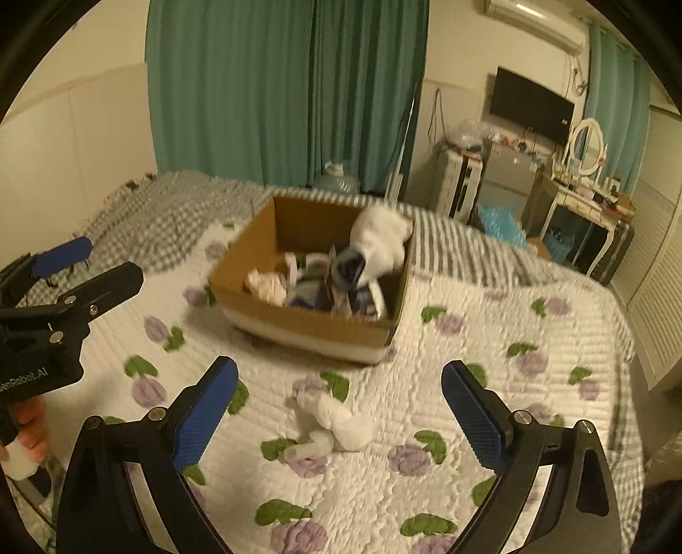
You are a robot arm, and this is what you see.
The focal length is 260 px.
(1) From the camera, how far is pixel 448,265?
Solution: 18.0 in
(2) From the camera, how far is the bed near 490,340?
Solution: 13.0 in
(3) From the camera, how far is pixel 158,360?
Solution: 10.8 in
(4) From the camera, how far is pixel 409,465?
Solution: 8.7 in
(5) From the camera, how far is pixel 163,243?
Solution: 16.0 in
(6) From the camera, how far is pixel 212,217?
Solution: 19.6 in
